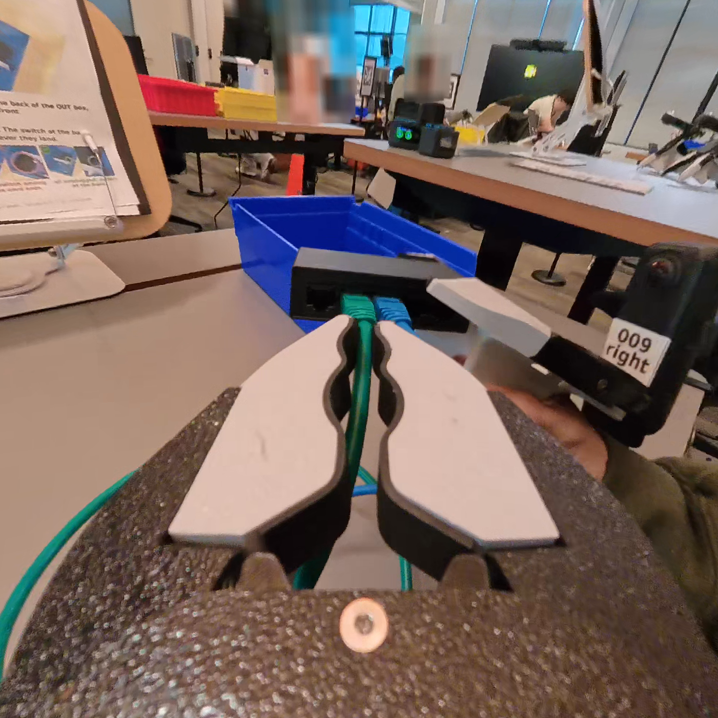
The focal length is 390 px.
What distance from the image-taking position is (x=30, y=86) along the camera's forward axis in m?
0.38

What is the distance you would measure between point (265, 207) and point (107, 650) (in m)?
0.60

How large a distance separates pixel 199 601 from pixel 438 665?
0.03m

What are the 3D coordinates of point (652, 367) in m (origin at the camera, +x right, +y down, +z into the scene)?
(0.167, 0.003, 0.220)

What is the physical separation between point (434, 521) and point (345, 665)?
26 mm

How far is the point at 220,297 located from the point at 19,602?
377mm

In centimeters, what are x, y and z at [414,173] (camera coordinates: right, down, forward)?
(10.3, -35.2, 73.0)

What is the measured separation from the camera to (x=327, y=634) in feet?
0.16

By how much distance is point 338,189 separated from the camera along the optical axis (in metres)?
4.40

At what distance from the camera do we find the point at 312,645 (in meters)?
0.05

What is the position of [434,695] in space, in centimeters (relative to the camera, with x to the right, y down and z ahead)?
(0.8, 3.7, 4.4)

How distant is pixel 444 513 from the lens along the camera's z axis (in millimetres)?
66

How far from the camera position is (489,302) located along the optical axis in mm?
166

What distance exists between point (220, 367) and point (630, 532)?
38.6 centimetres

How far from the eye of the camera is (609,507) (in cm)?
6.7

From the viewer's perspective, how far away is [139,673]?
0.05m

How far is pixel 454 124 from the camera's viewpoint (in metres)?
3.35

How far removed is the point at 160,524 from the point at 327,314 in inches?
4.70
